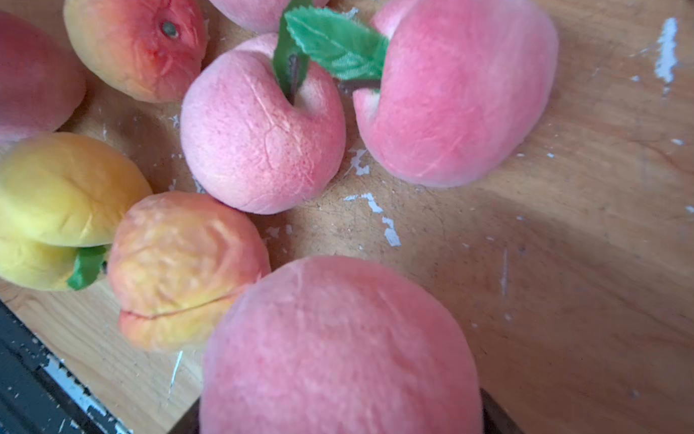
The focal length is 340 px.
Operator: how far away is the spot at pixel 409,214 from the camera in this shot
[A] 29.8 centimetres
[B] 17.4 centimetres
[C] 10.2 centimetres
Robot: [B]
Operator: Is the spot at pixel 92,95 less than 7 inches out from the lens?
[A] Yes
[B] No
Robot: [B]
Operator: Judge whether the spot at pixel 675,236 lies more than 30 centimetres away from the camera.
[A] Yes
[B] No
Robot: [B]
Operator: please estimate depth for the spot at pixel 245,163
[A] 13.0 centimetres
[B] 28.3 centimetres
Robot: [A]
